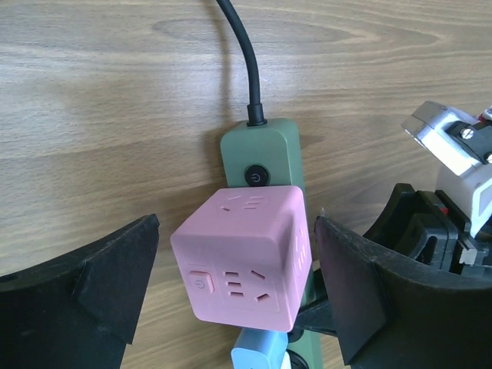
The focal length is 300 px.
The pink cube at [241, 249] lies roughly 1.4 centimeters from the fingertips.
